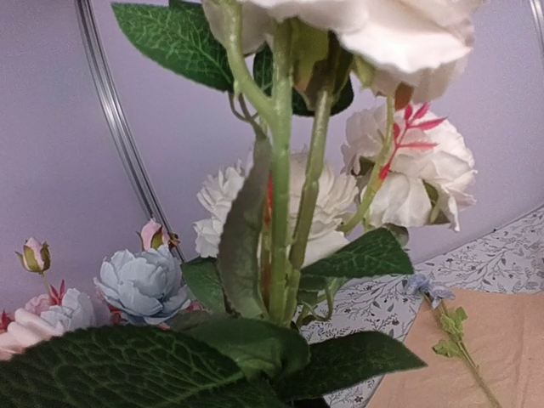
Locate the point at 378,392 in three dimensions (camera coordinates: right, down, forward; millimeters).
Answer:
(196, 346, 418)

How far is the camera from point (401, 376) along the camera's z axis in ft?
1.419

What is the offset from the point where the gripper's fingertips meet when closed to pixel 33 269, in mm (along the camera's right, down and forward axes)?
(-193, 5, 84)

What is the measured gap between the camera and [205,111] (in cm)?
58.3

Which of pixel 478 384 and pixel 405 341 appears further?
pixel 405 341

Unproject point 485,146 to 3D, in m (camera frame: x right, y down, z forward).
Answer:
(0.584, -0.144, 0.625)

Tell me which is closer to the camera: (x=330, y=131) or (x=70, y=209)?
(x=70, y=209)

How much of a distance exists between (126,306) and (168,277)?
0.091 ft

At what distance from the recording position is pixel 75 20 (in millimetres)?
448

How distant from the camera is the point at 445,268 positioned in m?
0.650

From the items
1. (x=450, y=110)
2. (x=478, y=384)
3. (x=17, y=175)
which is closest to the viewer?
(x=17, y=175)

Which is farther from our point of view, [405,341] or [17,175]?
[405,341]

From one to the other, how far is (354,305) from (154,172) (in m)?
0.571

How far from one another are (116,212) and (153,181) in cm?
14.0

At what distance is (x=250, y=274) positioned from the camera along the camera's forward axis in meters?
0.077

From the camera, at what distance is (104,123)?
530mm

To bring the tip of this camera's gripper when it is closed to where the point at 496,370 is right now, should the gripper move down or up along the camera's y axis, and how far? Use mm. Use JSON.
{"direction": "down", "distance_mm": 253}

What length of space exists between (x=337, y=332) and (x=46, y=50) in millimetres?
826

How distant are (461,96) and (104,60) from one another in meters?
0.849

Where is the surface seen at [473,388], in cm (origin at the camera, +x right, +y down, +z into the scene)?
(35.2, 32.5, 34.1)

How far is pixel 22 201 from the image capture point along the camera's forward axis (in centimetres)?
27.9

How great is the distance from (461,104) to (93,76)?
0.868 metres

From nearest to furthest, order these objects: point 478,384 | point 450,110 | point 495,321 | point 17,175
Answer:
1. point 17,175
2. point 478,384
3. point 495,321
4. point 450,110

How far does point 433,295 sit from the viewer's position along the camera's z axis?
535mm

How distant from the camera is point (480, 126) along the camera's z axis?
0.607 meters

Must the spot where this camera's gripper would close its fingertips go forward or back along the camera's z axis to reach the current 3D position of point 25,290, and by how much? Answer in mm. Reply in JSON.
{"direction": "forward", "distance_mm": 157}

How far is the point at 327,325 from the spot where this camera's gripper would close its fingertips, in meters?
0.607
